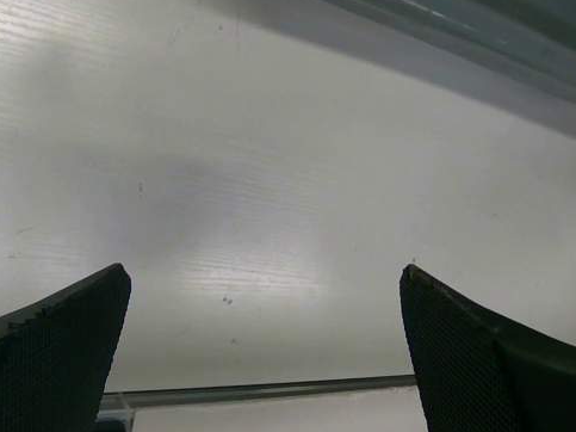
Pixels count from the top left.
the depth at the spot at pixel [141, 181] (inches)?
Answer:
12.9 inches
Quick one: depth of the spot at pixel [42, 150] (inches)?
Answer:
11.6 inches
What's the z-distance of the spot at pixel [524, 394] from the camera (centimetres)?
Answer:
7.2 centimetres
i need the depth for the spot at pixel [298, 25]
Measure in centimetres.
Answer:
34.5 centimetres
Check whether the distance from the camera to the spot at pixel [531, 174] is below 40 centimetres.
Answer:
No
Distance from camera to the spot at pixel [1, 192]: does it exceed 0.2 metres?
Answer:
Yes
